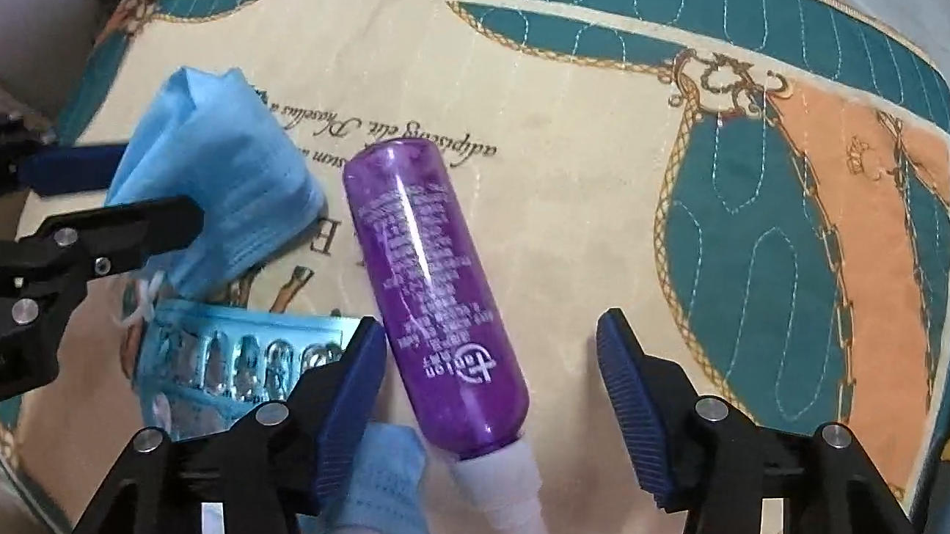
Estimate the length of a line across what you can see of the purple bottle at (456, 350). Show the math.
Real size ≈ 3.0 cm
Edge pixels: (399, 372), (505, 333)
Size in pixels = sqrt((505 - 399)^2 + (372 - 333)^2) = 113 px
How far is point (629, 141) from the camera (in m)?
0.148
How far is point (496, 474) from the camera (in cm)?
10.3
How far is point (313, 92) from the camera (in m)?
0.165
